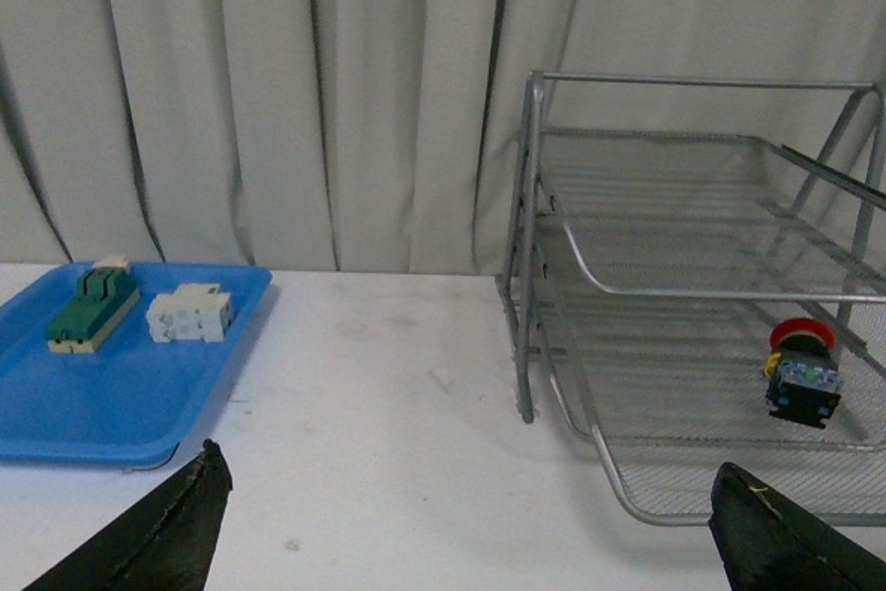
The approach-axis offset between the TCP and the button seen at <802, 375> is 231 mm.
The lateral move that lines the hand up with the button seen at <802, 375> is 241 mm right.
